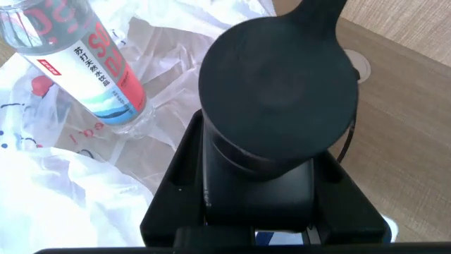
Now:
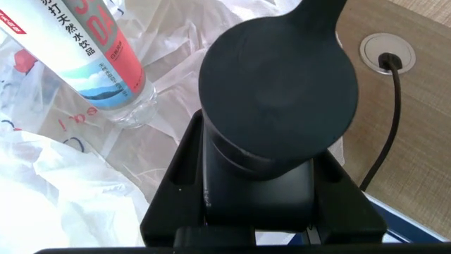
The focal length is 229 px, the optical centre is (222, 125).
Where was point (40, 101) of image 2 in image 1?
[55, 120]
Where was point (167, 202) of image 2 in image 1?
on the gripper
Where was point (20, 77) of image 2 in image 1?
[37, 101]
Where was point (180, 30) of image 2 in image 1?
[172, 52]
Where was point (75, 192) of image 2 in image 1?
[98, 194]
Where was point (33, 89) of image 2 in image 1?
[49, 110]
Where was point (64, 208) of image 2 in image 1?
[91, 206]
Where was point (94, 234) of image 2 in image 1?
[115, 226]
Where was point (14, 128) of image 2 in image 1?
[36, 145]
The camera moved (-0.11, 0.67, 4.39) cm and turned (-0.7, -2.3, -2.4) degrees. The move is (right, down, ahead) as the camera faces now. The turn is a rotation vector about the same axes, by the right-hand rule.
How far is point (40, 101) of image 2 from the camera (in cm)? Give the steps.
In image 1: (55, 120)
Lens distortion: small
Without the rotation = (55, 120) rotated by (0.7, 2.3, 2.4) degrees = (69, 111)
Shift in x = 69 - 40 = 29 px
Pixels from centre = 69 - 222 = -153 px
Depth = (focal length * move right - pixels from centre * move ahead) / shift = (229 * (-0.11) - (-153) * 4.39) / 29 = (-25.19 - (-671.67)) / 29 = 646.48 / 29 = 22.3 cm
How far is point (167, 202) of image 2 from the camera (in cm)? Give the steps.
In image 1: it moves with the camera, so can't triangulate
Depth by eye: about 7.5 cm
